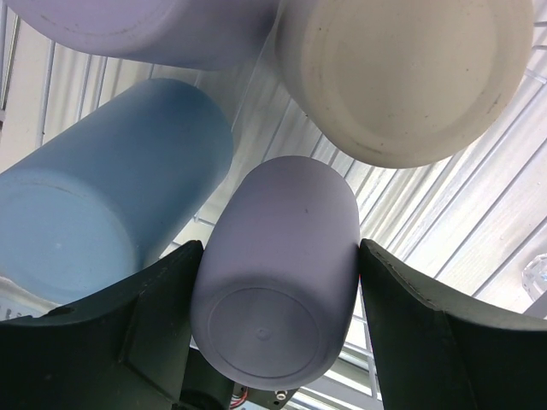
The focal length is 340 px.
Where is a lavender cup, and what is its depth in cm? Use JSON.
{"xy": [278, 273], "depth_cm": 10.1}
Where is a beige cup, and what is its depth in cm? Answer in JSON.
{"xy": [402, 77], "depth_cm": 8.9}
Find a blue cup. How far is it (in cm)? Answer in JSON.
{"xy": [111, 213], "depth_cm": 11.4}
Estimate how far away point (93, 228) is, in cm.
11.5
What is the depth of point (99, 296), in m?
0.087
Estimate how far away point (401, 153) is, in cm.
9.9
